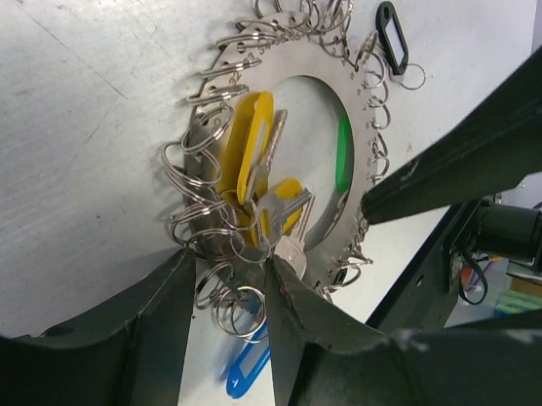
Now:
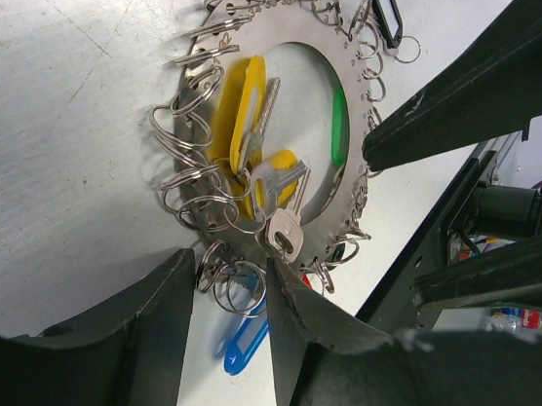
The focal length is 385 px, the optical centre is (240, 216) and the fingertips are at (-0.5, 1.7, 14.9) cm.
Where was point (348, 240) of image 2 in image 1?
[350, 265]
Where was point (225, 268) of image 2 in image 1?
[229, 292]
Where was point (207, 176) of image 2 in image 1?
[215, 211]
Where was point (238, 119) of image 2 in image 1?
[246, 152]
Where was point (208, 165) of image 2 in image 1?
[216, 201]
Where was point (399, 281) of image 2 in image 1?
[400, 301]
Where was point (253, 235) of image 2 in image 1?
[258, 263]
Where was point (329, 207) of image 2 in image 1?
[332, 233]
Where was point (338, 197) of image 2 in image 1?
[342, 222]
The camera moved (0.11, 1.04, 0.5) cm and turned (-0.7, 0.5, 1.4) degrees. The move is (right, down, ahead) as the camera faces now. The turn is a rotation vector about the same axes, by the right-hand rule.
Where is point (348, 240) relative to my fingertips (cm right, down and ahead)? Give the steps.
Match in image 1: (350, 265)
Lens distortion: small
Corrected for the turn = (350, 265) rotated by (0.7, -0.5, -1.4) degrees = (347, 257)
Shift in y = 257 - 240 = 17 px
Pixels from centre = 257 - 216 = 41 px
Depth = (focal length × move down - pixels from centre × move ahead) / shift = (385 × 1.04 - 41 × 0.5) / 17 = (400.4 - 20.5) / 17 = 379.9 / 17 = 22.3 cm
Right of the camera = (x - centre x) × depth / focal length = (348 - 240) × 22.3 / 385 = 6.3 cm
Down from the camera = (y - centre y) × depth / focal length = (240 - 216) × 22.3 / 385 = 1.4 cm
From the fingertips = (right, down, depth) - fingertips = (6.3, 1.4, 22.3) - (-0.5, 1.7, 14.9) = (6.8, -0.3, 7.4) cm
Is that point where the fingertips would close? no
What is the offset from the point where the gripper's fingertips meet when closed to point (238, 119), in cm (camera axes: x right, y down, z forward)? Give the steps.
Match in image 1: (246, 152)
Lens distortion: small
Corrected for the turn = (246, 152) rotated by (0.7, -0.5, -1.4) degrees = (241, 147)
Shift in y = 147 - 119 = 28 px
Pixels from centre = 147 - 216 = -69 px
Depth = (focal length × move down - pixels from centre × move ahead) / shift = (385 × 1.04 - (-69) × 0.5) / 28 = (400.4 - (-34.5)) / 28 = 434.9 / 28 = 15.5 cm
Right of the camera = (x - centre x) × depth / focal length = (238 - 240) × 15.5 / 385 = -0.1 cm
Down from the camera = (y - centre y) × depth / focal length = (119 - 216) × 15.5 / 385 = -3.9 cm
From the fingertips = (right, down, depth) - fingertips = (-0.1, -3.9, 15.5) - (-0.5, 1.7, 14.9) = (0.4, -5.6, 0.6) cm
Is that point where the fingertips would close? no
